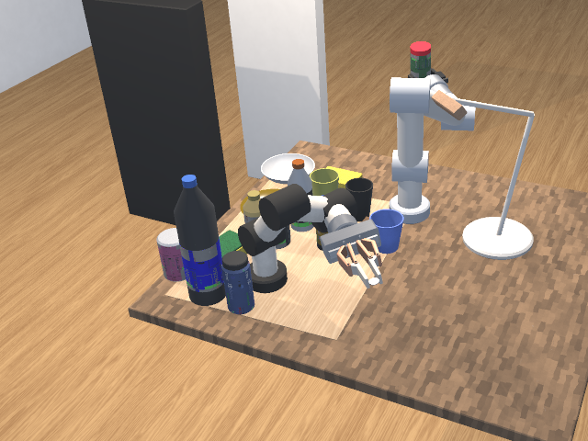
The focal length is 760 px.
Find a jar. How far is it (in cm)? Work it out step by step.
Location: (238, 282)
Edges: (233, 251), (242, 313)
Size in pixels = √((242 - 233)² + (313 - 251)²) = 63 px
True size ≈ 14.5 cm
Depth = focal length · true size / size in pixels = 760 · 14.5 / 63 = 174.9 cm
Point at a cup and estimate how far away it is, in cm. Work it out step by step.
Location: (388, 229)
Edges: (386, 209), (386, 253)
Size in pixels = 253 - 209 = 44 px
True size ≈ 10.7 cm
Depth = focal length · true size / size in pixels = 760 · 10.7 / 44 = 184.8 cm
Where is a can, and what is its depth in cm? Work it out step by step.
Location: (171, 255)
Edges: (165, 230), (175, 281)
Size in pixels = √((175 - 165)² + (281 - 230)²) = 52 px
True size ≈ 12.4 cm
Depth = focal length · true size / size in pixels = 760 · 12.4 / 52 = 181.2 cm
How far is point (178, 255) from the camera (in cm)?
175.7
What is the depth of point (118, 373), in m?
2.628
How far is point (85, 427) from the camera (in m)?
2.433
